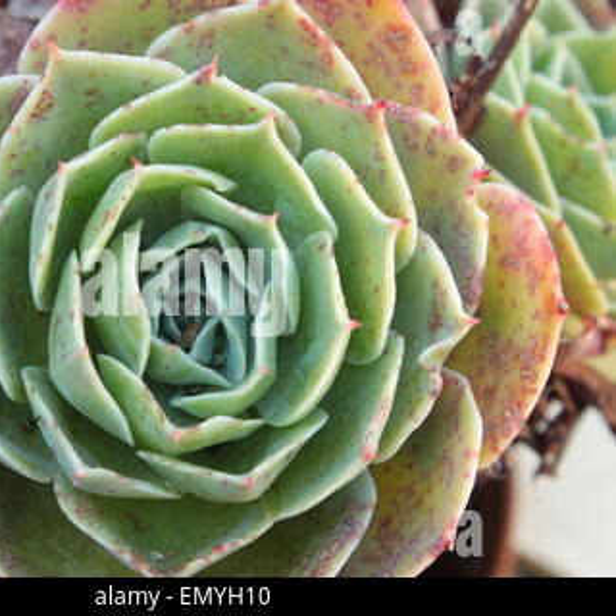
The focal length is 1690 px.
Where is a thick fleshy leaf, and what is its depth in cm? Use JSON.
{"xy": [513, 320], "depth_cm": 33.1}
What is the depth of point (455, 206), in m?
0.328
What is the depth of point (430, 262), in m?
0.321
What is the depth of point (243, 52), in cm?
33.5
